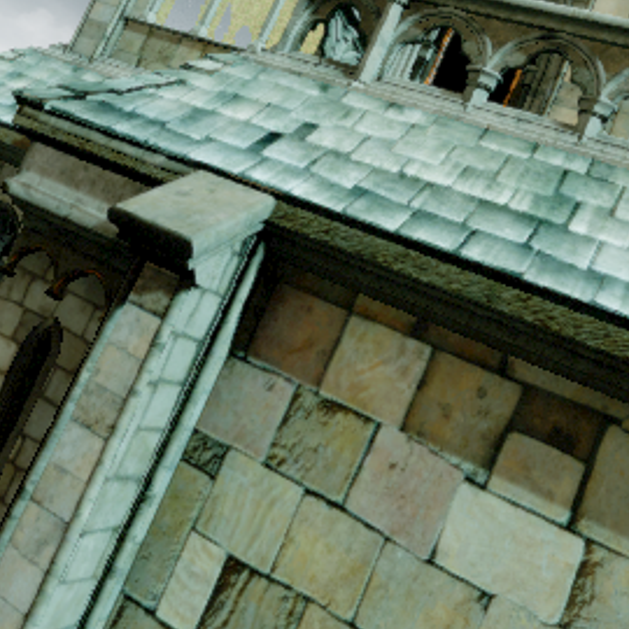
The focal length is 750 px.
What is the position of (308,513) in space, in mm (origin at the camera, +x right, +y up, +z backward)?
(-45, -1325, -5328)

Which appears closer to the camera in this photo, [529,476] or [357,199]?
[529,476]

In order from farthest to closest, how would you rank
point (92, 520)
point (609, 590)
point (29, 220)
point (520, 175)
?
point (29, 220) → point (520, 175) → point (92, 520) → point (609, 590)

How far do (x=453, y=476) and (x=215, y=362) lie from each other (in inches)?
72.0

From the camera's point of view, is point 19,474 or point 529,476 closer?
point 529,476

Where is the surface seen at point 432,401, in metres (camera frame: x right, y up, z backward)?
(0.79, -0.56, -5.18)

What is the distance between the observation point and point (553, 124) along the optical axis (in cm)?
617

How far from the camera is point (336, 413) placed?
5.38 metres

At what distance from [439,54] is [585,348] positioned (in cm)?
569

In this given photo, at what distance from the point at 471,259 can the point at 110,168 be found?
3090mm

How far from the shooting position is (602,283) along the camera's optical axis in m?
4.77

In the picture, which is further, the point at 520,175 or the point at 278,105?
the point at 278,105

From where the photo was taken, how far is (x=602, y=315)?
457cm

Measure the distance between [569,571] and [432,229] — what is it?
89.4 inches

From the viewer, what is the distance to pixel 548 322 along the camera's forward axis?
15.5 ft

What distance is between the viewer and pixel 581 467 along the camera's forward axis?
4836mm

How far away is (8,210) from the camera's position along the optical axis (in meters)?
9.50

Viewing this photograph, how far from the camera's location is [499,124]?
6.16 metres

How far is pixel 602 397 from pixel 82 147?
4.40 meters

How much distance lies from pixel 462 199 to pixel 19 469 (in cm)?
410

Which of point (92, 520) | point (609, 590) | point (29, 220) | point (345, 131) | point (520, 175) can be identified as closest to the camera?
point (609, 590)

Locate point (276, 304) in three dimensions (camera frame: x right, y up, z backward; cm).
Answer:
(-29, 11, -566)

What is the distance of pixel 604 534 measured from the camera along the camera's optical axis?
4742 mm
